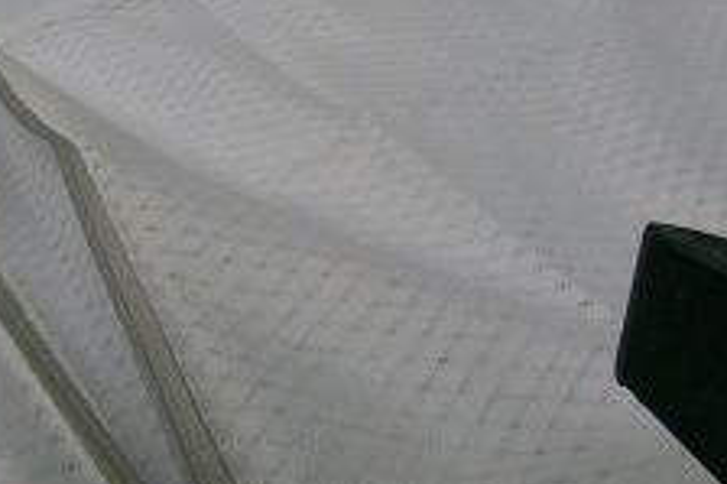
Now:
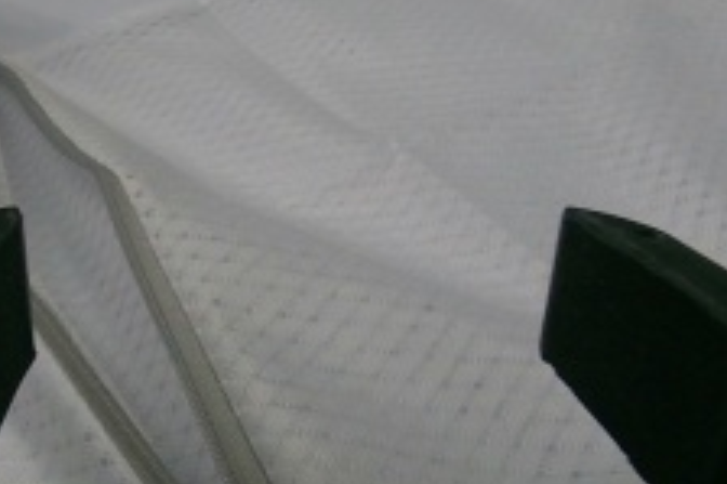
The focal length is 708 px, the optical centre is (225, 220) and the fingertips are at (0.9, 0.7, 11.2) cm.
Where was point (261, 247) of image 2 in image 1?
[224, 220]
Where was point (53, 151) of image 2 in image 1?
[18, 124]
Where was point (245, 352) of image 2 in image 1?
[200, 326]
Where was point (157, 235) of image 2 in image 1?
[115, 207]
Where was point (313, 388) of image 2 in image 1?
[270, 363]
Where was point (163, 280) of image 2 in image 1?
[121, 254]
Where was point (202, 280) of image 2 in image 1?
[160, 253]
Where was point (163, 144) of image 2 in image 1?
[133, 119]
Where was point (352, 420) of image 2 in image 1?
[309, 396]
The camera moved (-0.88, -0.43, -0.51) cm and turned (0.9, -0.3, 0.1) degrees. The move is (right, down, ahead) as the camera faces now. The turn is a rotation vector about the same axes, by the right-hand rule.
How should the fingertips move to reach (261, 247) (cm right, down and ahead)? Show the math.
Same point in image 1: (224, 220)
Lens distortion: small
Corrected for the turn = (224, 220) rotated by (-0.9, 0.3, -0.1) degrees = (228, 231)
Disparity in x = 228 − 261 = -33 px
Pixels from centre = 228 − 225 = 3 px
Depth = (focal length × move right − pixels from centre × move ahead) / disparity = (708 × (-0.88) − 3 × (-0.51)) / (-33) = (-623.04 − (-1.53)) / (-33) = -621.51 / (-33) = 18.8 cm
Right of the camera = (x − centre x) × depth / focal length = (261 − 225) × 18.8 / 708 = 1.0 cm
Down from the camera = (y − centre y) × depth / focal length = (247 − 220) × 18.8 / 708 = 0.7 cm
From the fingertips = (right, down, depth) − fingertips = (1.0, 0.7, 18.8) − (0.9, 0.7, 11.2) = (0.1, 0.0, 7.6) cm
Between the fingers? no
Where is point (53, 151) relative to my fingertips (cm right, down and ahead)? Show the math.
Same point in image 1: (18, 124)
Lens distortion: small
Corrected for the turn = (18, 124) rotated by (-0.9, 0.3, -0.1) degrees = (22, 136)
Disparity in x = 22 − 53 = -31 px
Pixels from centre = 22 − 225 = -203 px
Depth = (focal length × move right − pixels from centre × move ahead) / disparity = (708 × (-0.88) − (-203) × (-0.51)) / (-31) = (-623.04 − 103.53) / (-31) = -726.57 / (-31) = 23.4 cm
Right of the camera = (x − centre x) × depth / focal length = (53 − 225) × 23.4 / 708 = -5.7 cm
Down from the camera = (y − centre y) × depth / focal length = (151 − 220) × 23.4 / 708 = -2.3 cm
From the fingertips = (right, down, depth) − fingertips = (-5.7, -2.3, 23.4) − (0.9, 0.7, 11.2) = (-6.6, -3.0, 12.2) cm
Between the fingers? no
